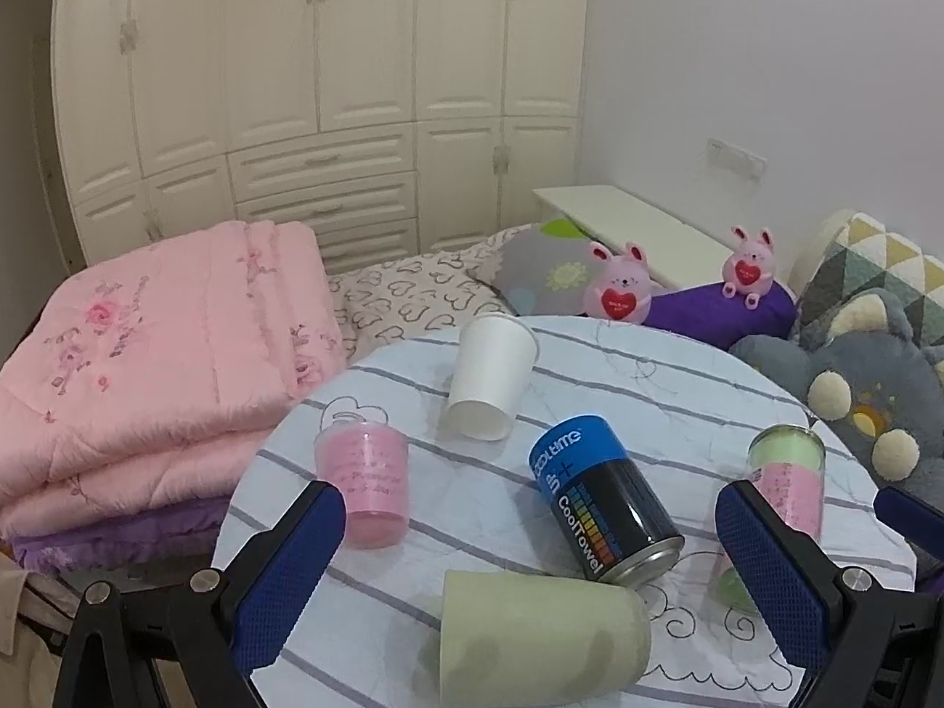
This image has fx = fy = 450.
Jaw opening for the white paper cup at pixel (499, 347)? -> 5.9 cm.
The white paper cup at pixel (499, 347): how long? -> 10.4 cm.
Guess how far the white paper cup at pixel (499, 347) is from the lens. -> 35.6 cm.
